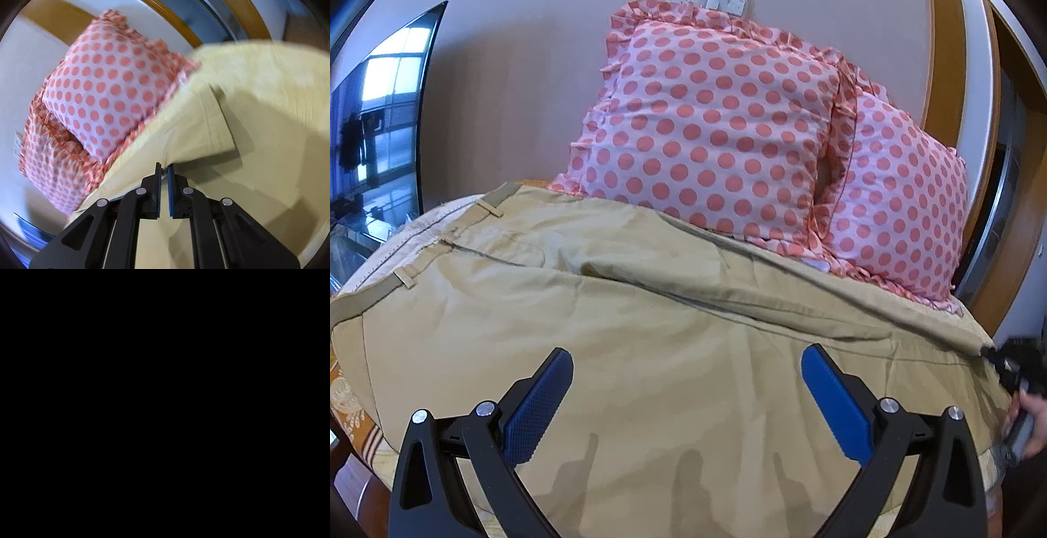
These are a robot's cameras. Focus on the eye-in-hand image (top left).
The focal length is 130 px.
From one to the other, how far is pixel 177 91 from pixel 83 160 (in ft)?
1.299

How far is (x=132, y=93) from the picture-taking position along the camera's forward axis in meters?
0.264

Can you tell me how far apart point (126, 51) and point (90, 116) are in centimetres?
17.8

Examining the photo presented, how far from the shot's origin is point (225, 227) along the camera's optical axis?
0.155 feet

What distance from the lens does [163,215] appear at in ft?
0.478

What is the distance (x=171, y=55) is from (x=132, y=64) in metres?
0.127

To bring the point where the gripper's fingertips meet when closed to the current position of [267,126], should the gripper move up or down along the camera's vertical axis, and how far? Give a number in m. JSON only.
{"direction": "up", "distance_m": 0.046}

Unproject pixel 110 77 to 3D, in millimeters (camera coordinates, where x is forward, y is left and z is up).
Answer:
(247, 123, 132)

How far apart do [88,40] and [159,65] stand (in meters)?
0.215

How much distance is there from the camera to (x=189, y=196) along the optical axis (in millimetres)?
70

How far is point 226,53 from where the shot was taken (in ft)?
0.782

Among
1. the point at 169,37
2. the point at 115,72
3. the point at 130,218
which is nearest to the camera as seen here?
the point at 130,218

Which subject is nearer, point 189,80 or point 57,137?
point 189,80

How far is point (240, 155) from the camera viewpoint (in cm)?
12.3

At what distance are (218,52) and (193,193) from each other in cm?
34.7

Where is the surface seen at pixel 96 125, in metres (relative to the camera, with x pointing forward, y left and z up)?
(0.281, 0.168, 0.024)

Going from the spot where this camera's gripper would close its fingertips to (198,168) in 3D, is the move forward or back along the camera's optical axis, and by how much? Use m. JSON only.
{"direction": "forward", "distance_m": 0.023}

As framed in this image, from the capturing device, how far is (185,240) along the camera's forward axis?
104 mm

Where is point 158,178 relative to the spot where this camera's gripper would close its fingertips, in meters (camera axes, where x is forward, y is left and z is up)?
(-0.035, 0.006, 0.003)

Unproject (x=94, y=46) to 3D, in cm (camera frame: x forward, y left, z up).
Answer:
(22.4, 17.6, 22.4)

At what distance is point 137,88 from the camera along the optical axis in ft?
0.860

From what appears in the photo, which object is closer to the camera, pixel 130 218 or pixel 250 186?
pixel 130 218

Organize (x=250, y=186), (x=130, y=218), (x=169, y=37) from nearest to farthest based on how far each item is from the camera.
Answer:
(x=130, y=218) → (x=250, y=186) → (x=169, y=37)

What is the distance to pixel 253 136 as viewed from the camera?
0.119m

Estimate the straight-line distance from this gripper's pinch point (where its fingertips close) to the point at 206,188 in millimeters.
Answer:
52

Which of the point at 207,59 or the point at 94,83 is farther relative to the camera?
the point at 207,59

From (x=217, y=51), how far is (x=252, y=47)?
0.387ft
